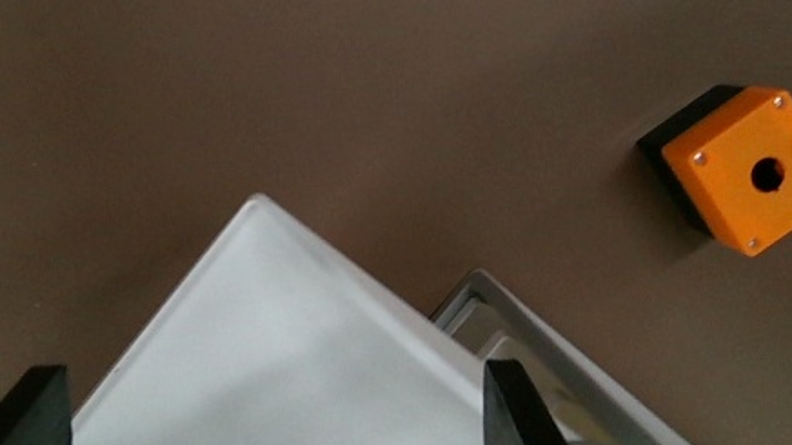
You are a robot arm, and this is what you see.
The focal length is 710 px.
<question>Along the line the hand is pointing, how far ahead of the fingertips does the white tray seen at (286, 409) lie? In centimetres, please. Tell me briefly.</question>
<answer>Close to 8.5 centimeters.</answer>
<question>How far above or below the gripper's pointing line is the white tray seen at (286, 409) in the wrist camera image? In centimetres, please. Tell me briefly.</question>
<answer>5.6 centimeters down.</answer>
